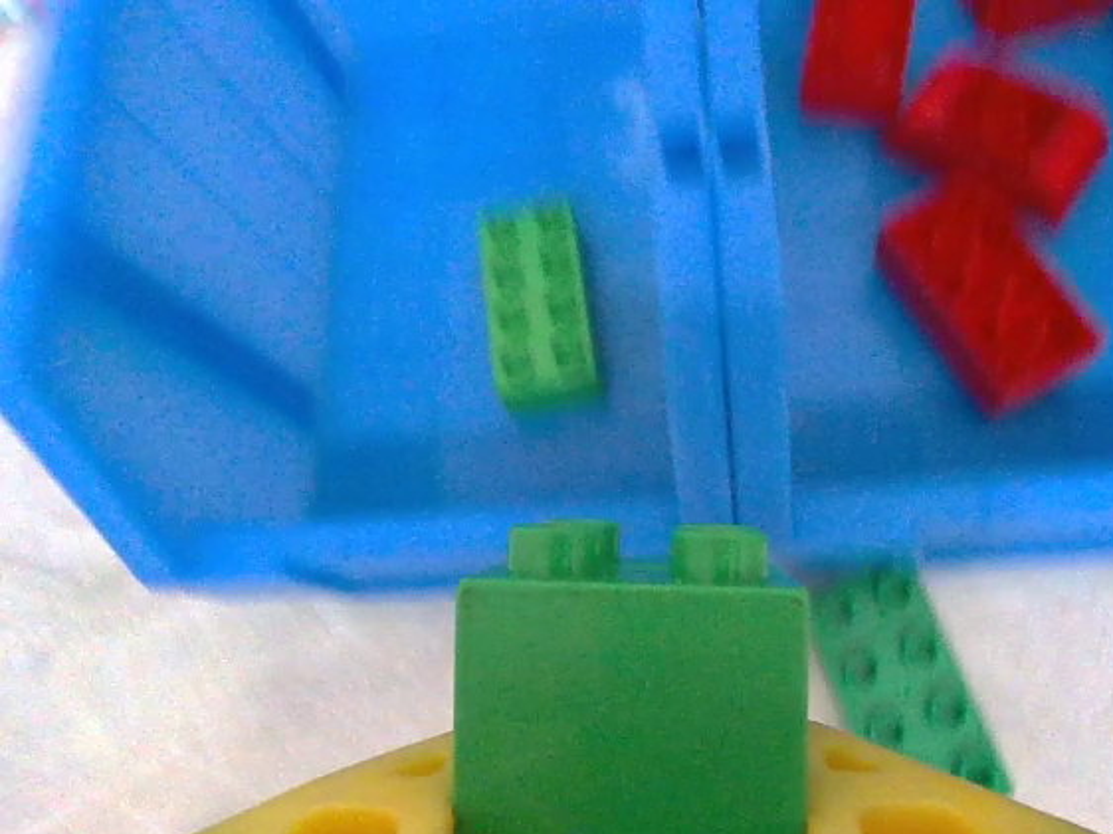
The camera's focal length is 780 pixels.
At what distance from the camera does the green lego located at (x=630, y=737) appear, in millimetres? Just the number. 68
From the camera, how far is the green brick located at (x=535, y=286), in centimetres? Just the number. 24.6
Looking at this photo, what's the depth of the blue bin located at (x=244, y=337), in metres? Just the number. 0.223
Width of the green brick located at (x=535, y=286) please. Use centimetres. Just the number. 3.2
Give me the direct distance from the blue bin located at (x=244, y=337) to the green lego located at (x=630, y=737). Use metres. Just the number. 0.200
